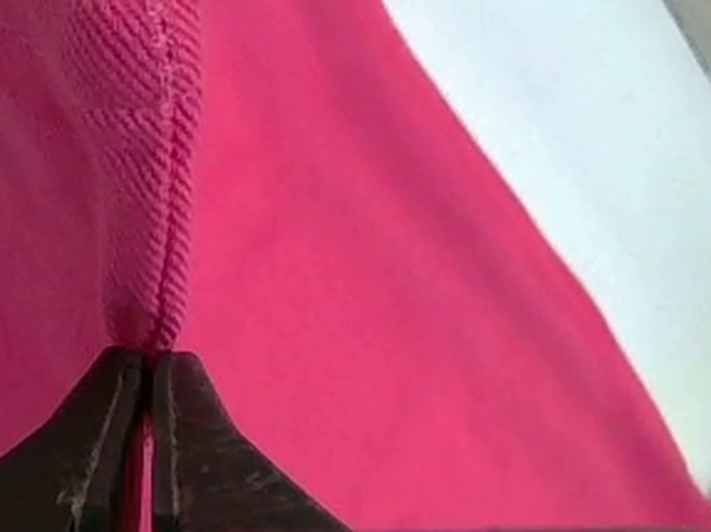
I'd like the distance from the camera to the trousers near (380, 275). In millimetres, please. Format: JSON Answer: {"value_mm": 465}
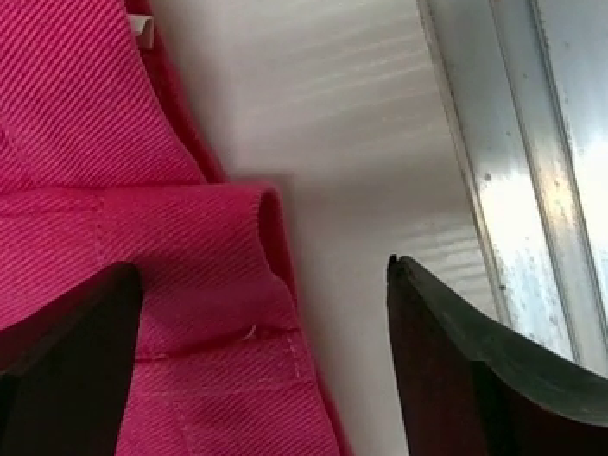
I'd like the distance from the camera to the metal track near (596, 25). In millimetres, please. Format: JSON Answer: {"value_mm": 153}
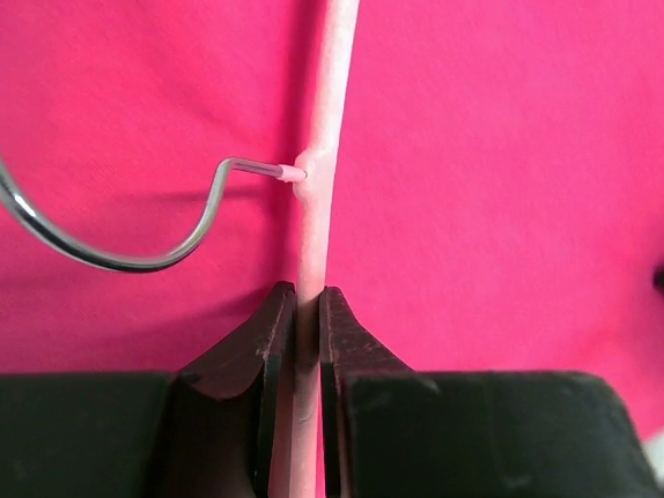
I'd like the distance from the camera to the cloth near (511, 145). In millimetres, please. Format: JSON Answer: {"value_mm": 180}
